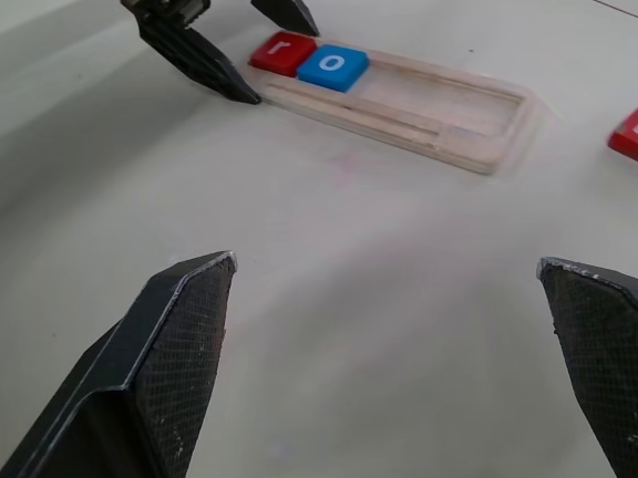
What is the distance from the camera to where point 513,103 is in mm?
210

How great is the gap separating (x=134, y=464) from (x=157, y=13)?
242 millimetres

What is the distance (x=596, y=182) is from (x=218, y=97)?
0.637 feet

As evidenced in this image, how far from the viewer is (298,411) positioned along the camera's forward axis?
141 millimetres

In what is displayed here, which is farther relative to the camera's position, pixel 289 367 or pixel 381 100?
pixel 381 100

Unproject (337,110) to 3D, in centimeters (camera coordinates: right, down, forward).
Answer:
(1.0, -6.7, 22.9)

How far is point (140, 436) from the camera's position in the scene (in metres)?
0.060

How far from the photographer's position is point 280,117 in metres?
0.233

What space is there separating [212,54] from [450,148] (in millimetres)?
139

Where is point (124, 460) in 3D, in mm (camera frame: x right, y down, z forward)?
(-27, 31, 60)

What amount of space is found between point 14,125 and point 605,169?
1.041 ft

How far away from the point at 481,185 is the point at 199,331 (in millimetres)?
146

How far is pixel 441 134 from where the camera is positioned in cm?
20.6

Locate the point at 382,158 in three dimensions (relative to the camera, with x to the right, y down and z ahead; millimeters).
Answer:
(30, -38, 205)

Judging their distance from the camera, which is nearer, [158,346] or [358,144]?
[158,346]

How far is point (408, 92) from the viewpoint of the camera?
22.8cm

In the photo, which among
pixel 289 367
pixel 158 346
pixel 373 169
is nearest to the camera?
pixel 158 346

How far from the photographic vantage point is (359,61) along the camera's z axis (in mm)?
242

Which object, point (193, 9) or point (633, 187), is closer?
point (633, 187)

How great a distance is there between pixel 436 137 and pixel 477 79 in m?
0.045

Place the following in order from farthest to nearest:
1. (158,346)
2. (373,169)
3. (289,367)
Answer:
(373,169) → (289,367) → (158,346)

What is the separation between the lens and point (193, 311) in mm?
77

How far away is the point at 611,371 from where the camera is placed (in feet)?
0.240
